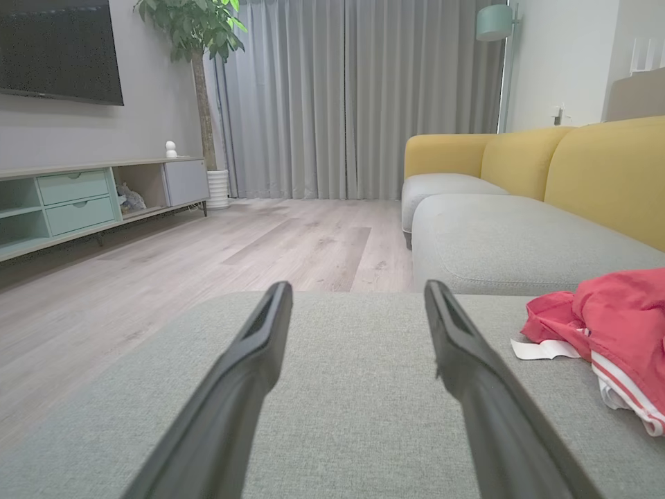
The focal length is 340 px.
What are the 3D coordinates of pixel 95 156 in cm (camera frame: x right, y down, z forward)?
(-153.7, -60.2, 229.4)

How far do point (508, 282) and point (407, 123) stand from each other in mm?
3195

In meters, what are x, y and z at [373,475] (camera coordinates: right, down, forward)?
(0.027, 0.148, 0.212)

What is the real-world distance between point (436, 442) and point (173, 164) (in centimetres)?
270.1

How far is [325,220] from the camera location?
2.748 meters

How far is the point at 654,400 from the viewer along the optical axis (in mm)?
212

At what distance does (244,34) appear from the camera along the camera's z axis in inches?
139.78

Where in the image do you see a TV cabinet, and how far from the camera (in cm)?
[52,202], 169.1 cm

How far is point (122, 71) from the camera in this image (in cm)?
251.6

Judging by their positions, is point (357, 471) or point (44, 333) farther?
point (44, 333)

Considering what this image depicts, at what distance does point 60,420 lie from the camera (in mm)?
294

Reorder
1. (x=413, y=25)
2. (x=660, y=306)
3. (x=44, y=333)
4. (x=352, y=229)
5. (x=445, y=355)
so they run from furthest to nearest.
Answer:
(x=413, y=25), (x=352, y=229), (x=44, y=333), (x=660, y=306), (x=445, y=355)

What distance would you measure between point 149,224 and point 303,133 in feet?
5.959

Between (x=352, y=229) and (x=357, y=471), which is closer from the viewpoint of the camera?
(x=357, y=471)

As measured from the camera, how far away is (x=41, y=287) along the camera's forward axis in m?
1.550

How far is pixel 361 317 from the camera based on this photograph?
41.4 cm

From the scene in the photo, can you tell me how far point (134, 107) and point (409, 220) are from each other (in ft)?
7.290

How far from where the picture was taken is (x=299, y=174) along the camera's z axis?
3818mm
